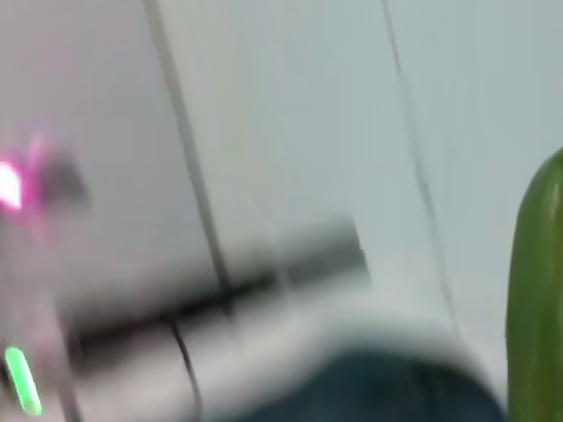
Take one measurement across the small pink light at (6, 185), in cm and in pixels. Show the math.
Physical size: about 8.0 cm
Endpoints: (6, 162), (6, 207)
Size in the image = 207 - 162 = 45 px
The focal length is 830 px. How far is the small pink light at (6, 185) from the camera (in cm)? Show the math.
Depth = focal length * physical size / size in the image = 830 * 8.0 / 45 = 147.6 cm
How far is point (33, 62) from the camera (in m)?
1.435
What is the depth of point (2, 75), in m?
1.418
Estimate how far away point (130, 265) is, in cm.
158.1
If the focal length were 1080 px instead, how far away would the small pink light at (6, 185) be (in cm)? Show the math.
Depth = focal length * physical size / size in the image = 1080 * 8.0 / 45 = 192.0 cm
